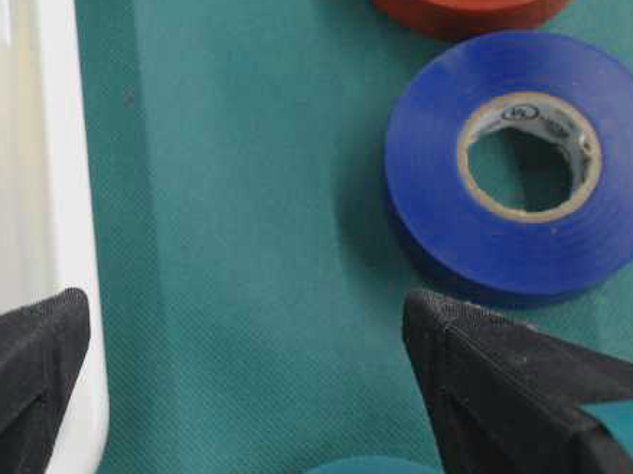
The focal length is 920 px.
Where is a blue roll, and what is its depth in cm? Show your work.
Position in the image: (545, 85)
Edges: (529, 32), (529, 304)
Size in the image = 304 - 32 = 272 px
True size ≈ 7.5 cm
Depth = focal length × true size / size in the image = 920 × 7.5 / 272 = 25.4 cm
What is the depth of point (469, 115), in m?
0.247
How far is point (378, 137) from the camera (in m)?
0.265
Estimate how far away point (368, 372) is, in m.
0.247
